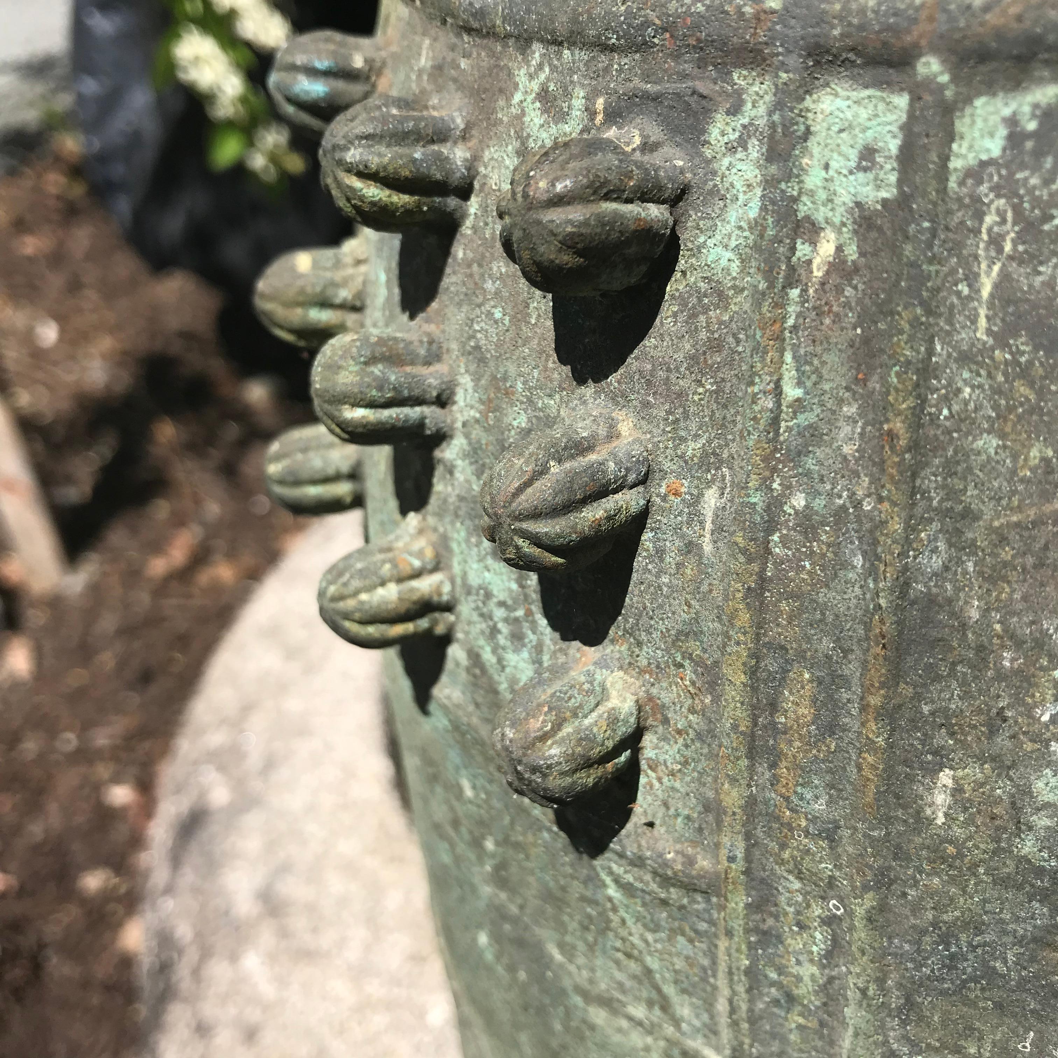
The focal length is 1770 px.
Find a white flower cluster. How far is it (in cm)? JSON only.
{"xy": [210, 73], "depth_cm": 83.3}
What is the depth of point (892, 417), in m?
0.301
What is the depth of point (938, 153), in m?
0.289
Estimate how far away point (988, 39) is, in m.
0.282
